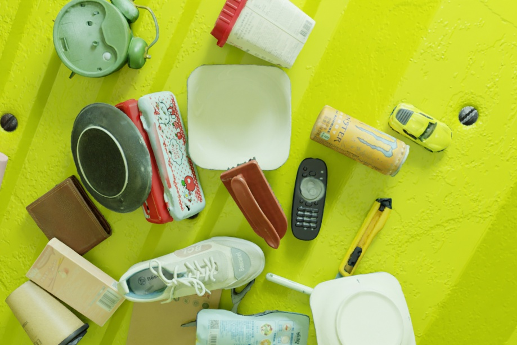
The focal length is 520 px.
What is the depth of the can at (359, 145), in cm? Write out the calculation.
Edge pixels: (315, 120), (404, 162)
True size ≈ 15.2 cm
Apparent size = √((404 − 315)² + (162 − 120)²) = 98 px
Depth = focal length × true size / apparent size = 520 × 15.2 / 98 = 80.7 cm
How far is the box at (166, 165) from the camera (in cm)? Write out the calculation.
Edge pixels: (146, 94), (178, 220)
True size ≈ 20.7 cm
Apparent size = √((178 − 146)² + (220 − 94)²) = 130 px
Depth = focal length × true size / apparent size = 520 × 20.7 / 130 = 82.8 cm
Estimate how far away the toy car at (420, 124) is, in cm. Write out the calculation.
Edge pixels: (391, 111), (449, 144)
True size ≈ 10.4 cm
Apparent size = √((449 − 391)² + (144 − 111)²) = 67 px
Depth = focal length × true size / apparent size = 520 × 10.4 / 67 = 80.7 cm
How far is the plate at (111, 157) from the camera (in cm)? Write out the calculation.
Edge pixels: (95, 103), (128, 212)
True size ≈ 17.8 cm
Apparent size = √((128 − 95)² + (212 − 103)²) = 114 px
Depth = focal length × true size / apparent size = 520 × 17.8 / 114 = 81.2 cm
